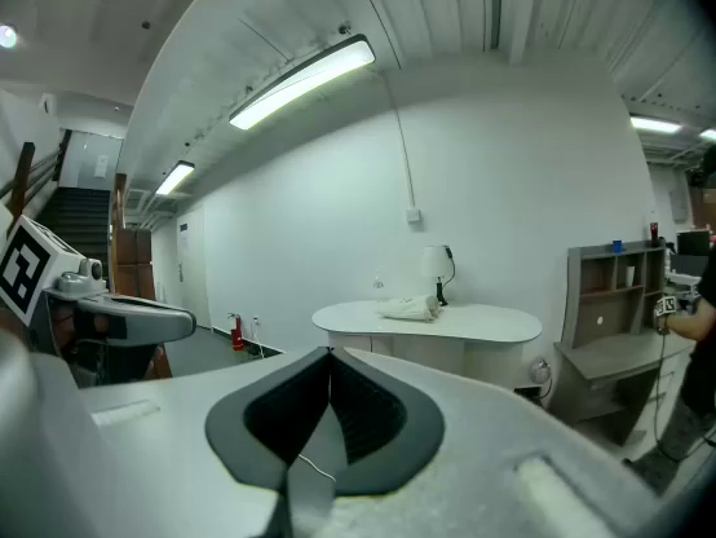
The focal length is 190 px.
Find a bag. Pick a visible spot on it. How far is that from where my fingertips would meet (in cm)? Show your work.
Where the fingertips would meet: pixel (322, 346), depth ≈ 10.7 cm
Bag: pixel (412, 309), depth ≈ 92.4 cm
Ahead = object depth - fingertip depth = 92.4 - 10.7 = 81.7 cm
Right of the fingertips ≈ 40.1 cm
Down from the fingertips ≈ 22.6 cm
Straight-line distance = sqrt(ahead^2 + right^2 + down^2) = sqrt(81.7^2 + 40.1^2 + 22.6^2) = 93.8 cm
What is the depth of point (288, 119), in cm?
182.9
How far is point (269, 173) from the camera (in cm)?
197.2
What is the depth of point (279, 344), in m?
1.984
